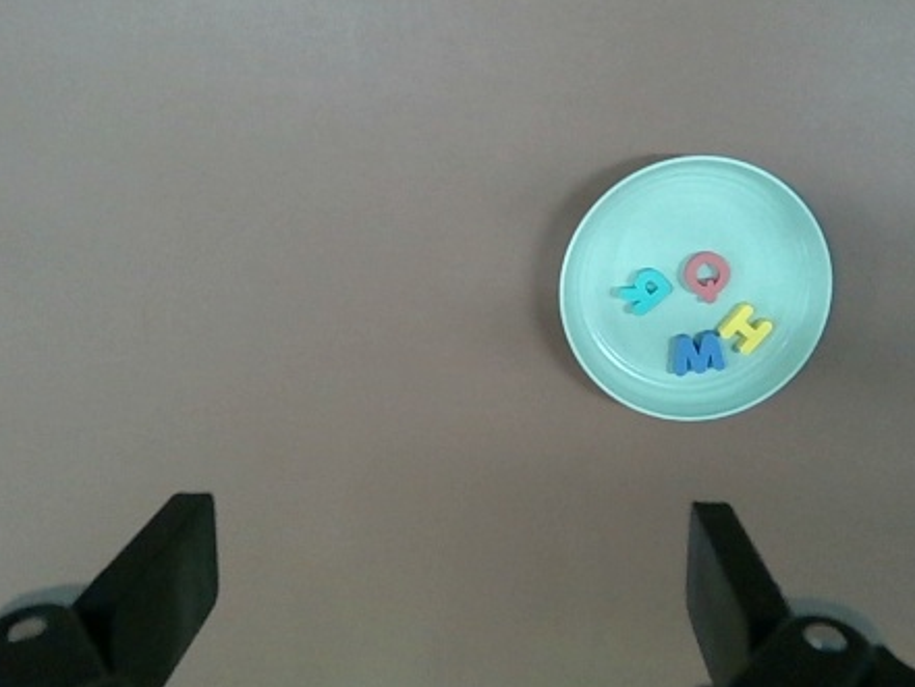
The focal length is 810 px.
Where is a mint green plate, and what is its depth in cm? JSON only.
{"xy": [689, 206], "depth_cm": 59.4}
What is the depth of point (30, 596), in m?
0.662
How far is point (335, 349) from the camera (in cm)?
62.2
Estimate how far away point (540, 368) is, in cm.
62.4
